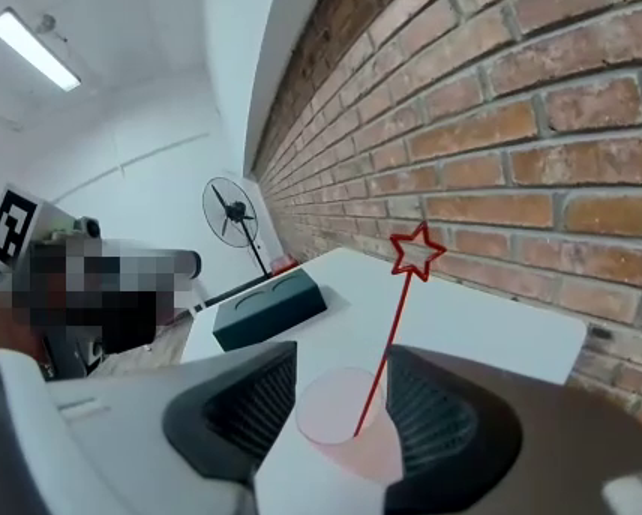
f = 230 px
what is distance of point (387, 292) to the camera
Answer in mm. Answer in JSON. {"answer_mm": 484}
how far away is point (474, 120) from the camera in this shot
Answer in mm. Answer in JSON. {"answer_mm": 234}
What's the spatial distance between point (536, 219) and point (290, 305) (mm)? Answer in JSON. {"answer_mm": 455}
Distance of point (290, 305) from camera < 600 mm? Answer in JSON. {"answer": true}
Based on this photo, what's the distance between point (387, 292) and point (293, 183) (mm)? Answer in JSON. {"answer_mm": 929}
Point (393, 27) closer than point (327, 27)? Answer in JSON. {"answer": true}
Does point (536, 219) lie farther from the camera than point (293, 183)? Answer in JSON. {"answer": false}
Please determine how far apart point (474, 120) and point (393, 27) are. Answer in mm. Answer in JSON. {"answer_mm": 222}
